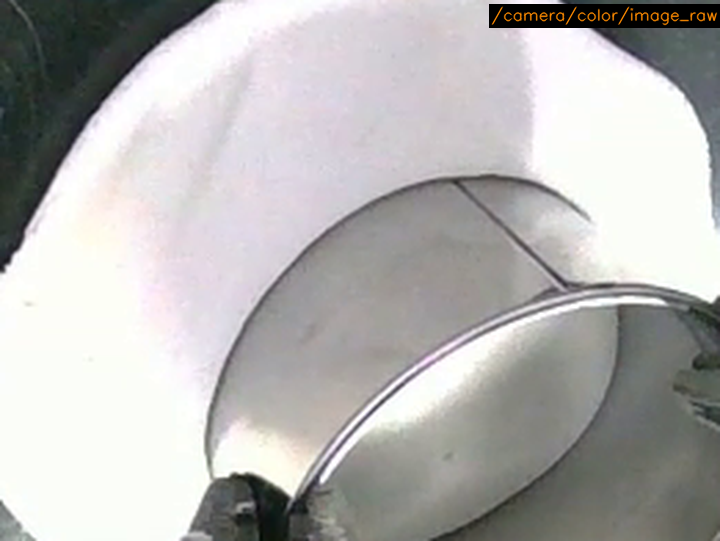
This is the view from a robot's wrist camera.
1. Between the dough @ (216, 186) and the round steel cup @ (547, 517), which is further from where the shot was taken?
the round steel cup
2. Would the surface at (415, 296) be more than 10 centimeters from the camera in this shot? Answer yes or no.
yes
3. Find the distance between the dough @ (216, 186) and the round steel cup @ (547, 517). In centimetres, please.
7.3 centimeters
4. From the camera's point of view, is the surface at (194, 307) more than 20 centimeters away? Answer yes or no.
no
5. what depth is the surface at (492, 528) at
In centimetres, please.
17.6 centimeters
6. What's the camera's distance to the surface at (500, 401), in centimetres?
17.1 centimeters
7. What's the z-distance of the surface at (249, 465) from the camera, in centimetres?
14.4 centimeters
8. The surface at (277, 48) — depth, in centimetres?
13.4 centimeters
